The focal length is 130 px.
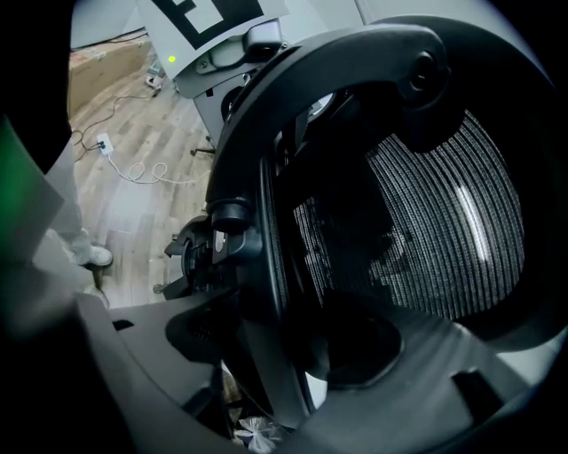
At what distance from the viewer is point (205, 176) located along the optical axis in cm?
119.3

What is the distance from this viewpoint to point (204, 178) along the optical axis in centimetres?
117.9

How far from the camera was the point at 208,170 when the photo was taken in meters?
1.236

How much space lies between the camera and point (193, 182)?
3.492 ft

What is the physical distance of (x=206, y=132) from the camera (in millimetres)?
1342
